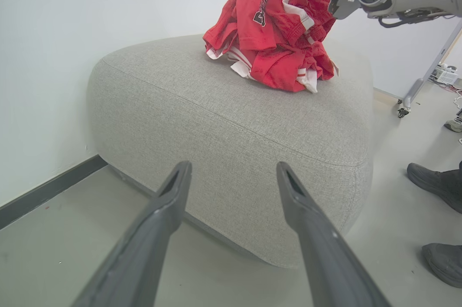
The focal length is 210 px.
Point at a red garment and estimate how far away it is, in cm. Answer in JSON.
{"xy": [270, 33], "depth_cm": 33.3}
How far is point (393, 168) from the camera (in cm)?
88.9
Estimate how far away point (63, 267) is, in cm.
40.3
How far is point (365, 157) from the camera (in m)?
0.32
